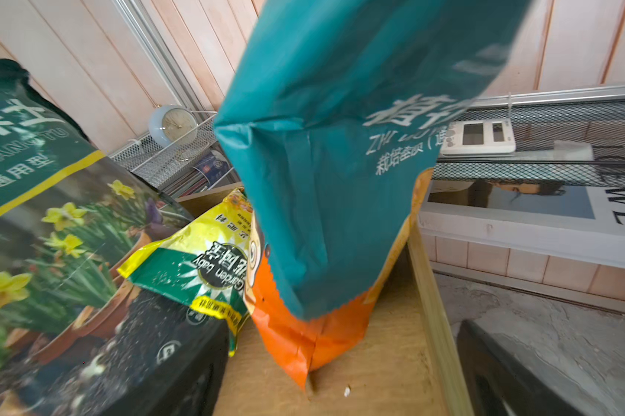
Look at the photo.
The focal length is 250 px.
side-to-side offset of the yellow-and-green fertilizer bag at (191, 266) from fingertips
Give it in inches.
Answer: left by 4.9 in
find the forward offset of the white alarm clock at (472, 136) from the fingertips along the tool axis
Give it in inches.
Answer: 9.9 in
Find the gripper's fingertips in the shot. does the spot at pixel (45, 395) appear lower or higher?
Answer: lower
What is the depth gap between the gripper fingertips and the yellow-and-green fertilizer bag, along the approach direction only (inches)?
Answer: 3.6 in
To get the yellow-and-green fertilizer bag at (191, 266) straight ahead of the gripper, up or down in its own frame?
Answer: down
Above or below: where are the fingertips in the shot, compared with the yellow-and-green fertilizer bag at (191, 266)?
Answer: below
